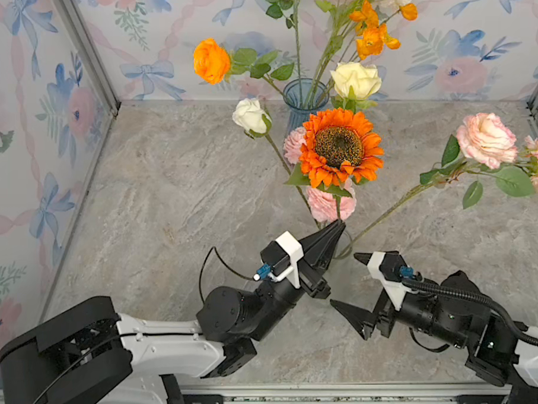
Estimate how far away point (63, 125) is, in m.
1.035
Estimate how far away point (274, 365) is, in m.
0.815
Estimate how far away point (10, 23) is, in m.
0.838
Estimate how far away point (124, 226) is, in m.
0.994
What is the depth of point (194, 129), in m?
1.177
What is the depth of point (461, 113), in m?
1.224
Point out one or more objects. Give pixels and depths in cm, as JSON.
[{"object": "large orange ranunculus stem", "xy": [214, 65], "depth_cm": 72.0}, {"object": "orange poppy flower stem", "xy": [372, 36], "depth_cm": 83.4}]
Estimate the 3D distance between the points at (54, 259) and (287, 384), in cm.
58.4
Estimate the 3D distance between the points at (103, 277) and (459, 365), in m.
0.722
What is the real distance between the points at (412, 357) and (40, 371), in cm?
62.6
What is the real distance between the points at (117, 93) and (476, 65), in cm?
98.4
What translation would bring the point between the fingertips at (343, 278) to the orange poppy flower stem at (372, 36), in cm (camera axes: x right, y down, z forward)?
6.5, -43.0, 8.8
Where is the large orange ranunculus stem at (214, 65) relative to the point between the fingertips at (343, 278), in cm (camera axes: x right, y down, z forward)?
-21.2, -35.5, -2.6
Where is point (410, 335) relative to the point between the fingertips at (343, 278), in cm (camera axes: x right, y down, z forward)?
10.6, 8.4, -2.8
